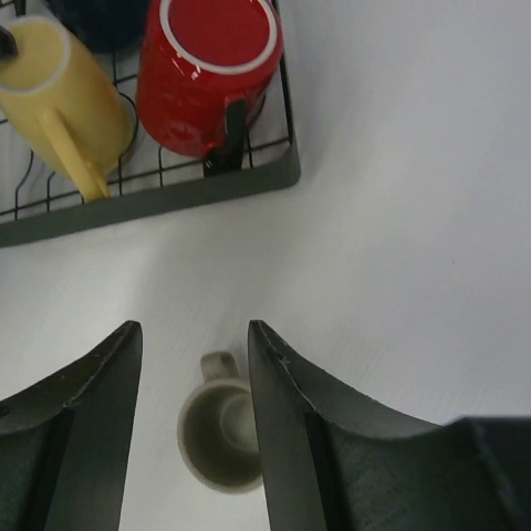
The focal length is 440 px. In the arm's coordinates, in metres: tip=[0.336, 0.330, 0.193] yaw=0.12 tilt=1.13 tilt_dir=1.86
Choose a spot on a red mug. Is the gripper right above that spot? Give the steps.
Red mug: at (210, 55)
Spot straight below the gripper: (277, 349)
Offset right in the picture ~ -0.012 m
Offset up in the picture ~ 0.157 m
Picture right, in the arm's axes = (cos(yaw), sin(yaw)) = (cos(0.12), sin(0.12)) = (0.993, 0.120)
Picture up, in the arm's axes = (-sin(yaw), cos(yaw)) = (-0.120, 0.993)
Move = offset right * picture right + offset up * picture up = -0.012 * (0.993, 0.120) + 0.157 * (-0.120, 0.993) = (-0.031, 0.154) m
New position = tip + move = (0.336, 0.330) + (-0.031, 0.154) = (0.305, 0.484) m
Length of the move = sqrt((-0.031)**2 + 0.154**2) = 0.157 m
Lined up (within 0.02 m)? 0.157 >= 0.02, so no
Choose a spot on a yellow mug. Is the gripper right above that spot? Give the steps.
Yellow mug: at (53, 91)
Spot straight below the gripper: (277, 349)
Offset right in the picture ~ -0.112 m
Offset up in the picture ~ 0.152 m
Picture right, in the arm's axes = (cos(yaw), sin(yaw)) = (cos(0.12), sin(0.12)) = (0.993, 0.120)
Picture up, in the arm's axes = (-sin(yaw), cos(yaw)) = (-0.120, 0.993)
Move = offset right * picture right + offset up * picture up = -0.112 * (0.993, 0.120) + 0.152 * (-0.120, 0.993) = (-0.129, 0.137) m
New position = tip + move = (0.336, 0.330) + (-0.129, 0.137) = (0.207, 0.467) m
Length of the move = sqrt((-0.129)**2 + 0.137**2) = 0.188 m
Lined up (within 0.02 m)? 0.188 >= 0.02, so no
